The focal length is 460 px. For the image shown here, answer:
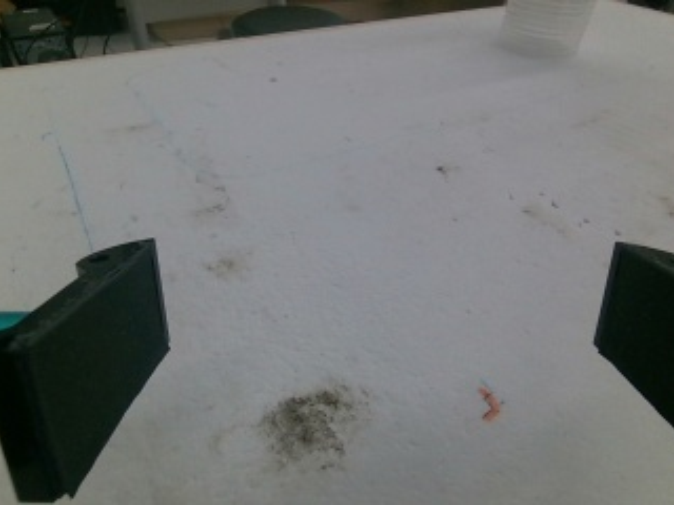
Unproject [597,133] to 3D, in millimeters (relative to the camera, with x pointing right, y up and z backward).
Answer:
(166, 76, -290)

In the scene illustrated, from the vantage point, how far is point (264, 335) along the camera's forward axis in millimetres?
156

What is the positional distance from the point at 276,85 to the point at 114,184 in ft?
0.490

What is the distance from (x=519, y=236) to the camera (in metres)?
0.205

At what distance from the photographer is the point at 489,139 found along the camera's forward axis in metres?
0.276

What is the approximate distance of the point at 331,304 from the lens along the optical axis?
0.555ft

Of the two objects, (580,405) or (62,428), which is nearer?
(62,428)

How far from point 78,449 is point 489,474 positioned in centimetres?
10.3

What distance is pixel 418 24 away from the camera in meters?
0.469

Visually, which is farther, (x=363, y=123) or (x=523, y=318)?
(x=363, y=123)

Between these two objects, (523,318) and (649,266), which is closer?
(649,266)

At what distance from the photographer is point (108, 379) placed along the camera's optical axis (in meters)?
0.074

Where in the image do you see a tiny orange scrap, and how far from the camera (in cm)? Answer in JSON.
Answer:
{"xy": [491, 405], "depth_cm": 14.0}

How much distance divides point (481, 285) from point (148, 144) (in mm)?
192

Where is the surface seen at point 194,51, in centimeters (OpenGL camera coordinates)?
(-11.6, 16.5, -37.3)

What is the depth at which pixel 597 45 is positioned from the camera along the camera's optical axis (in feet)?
1.452

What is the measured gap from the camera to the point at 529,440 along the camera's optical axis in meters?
0.131

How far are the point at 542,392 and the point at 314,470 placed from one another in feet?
0.248
